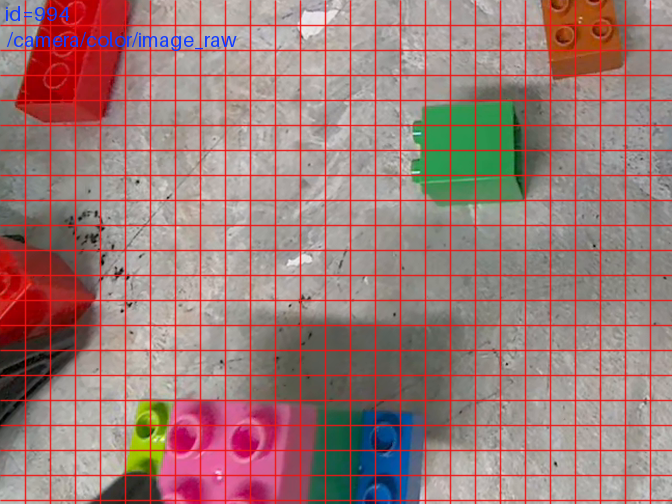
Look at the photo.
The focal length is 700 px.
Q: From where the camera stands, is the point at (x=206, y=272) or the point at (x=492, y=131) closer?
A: The point at (x=492, y=131)
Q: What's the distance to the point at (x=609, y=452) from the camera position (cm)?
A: 26.7 cm
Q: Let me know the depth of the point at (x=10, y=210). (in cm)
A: 38.1 cm
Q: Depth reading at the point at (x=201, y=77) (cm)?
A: 36.3 cm
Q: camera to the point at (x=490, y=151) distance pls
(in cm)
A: 27.5 cm
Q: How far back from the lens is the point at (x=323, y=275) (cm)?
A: 31.9 cm
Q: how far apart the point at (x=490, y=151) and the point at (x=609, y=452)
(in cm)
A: 11.6 cm
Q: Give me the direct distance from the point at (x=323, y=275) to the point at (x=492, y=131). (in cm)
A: 9.6 cm
